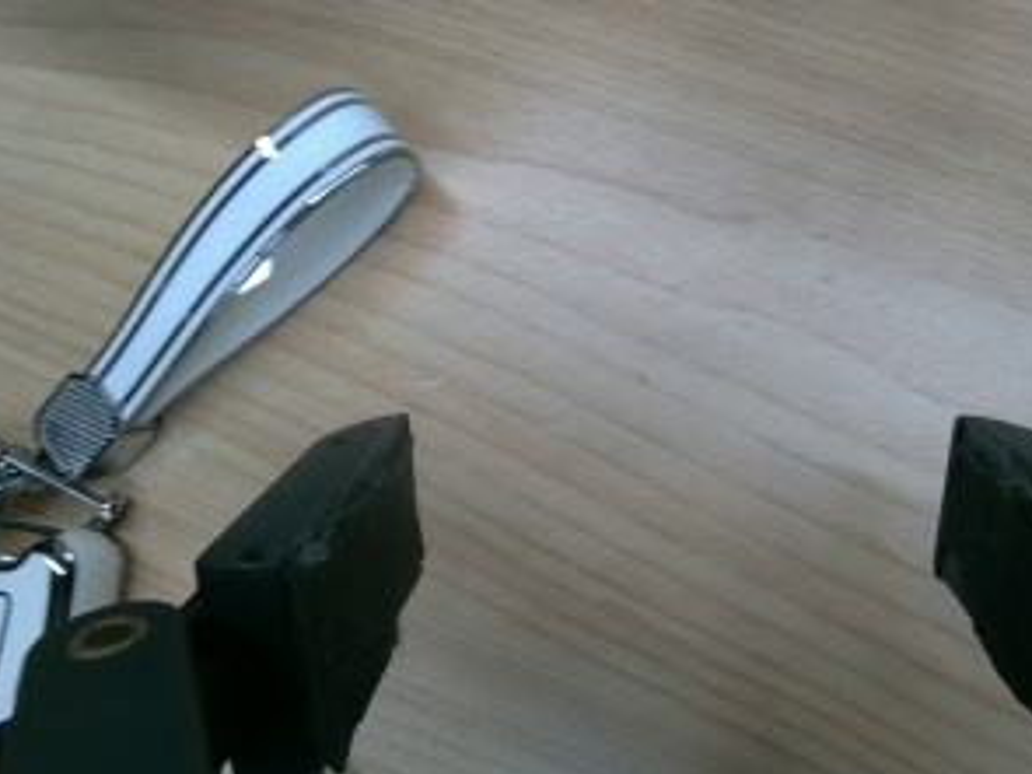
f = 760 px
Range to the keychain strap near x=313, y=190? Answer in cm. 12.7 cm
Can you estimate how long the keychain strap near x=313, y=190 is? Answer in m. 0.090 m
